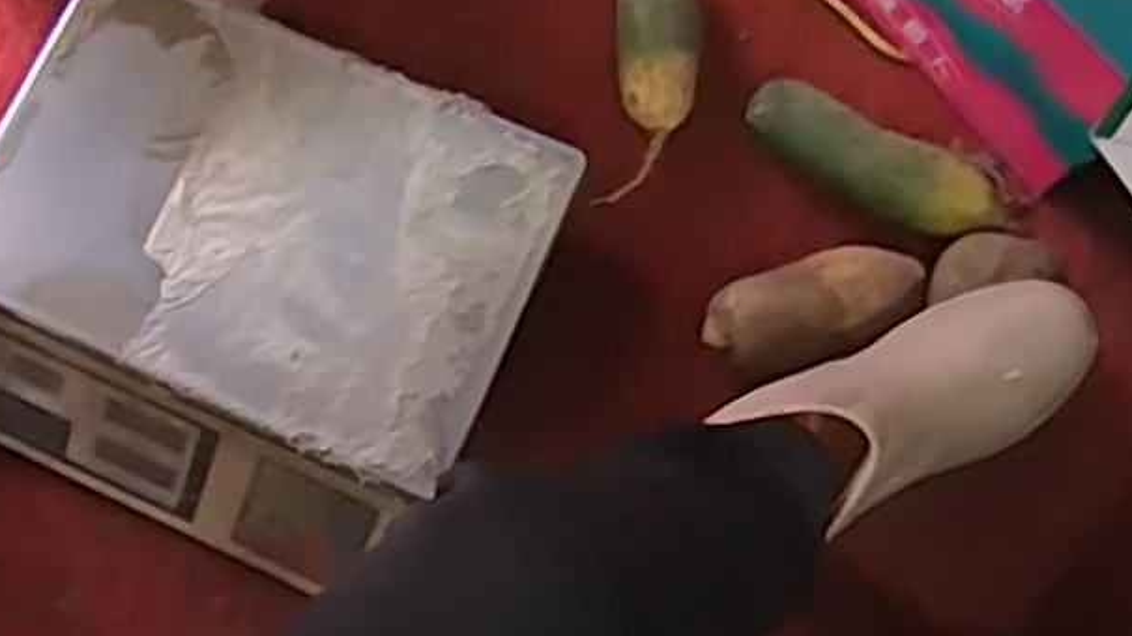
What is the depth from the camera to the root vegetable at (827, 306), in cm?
75.7
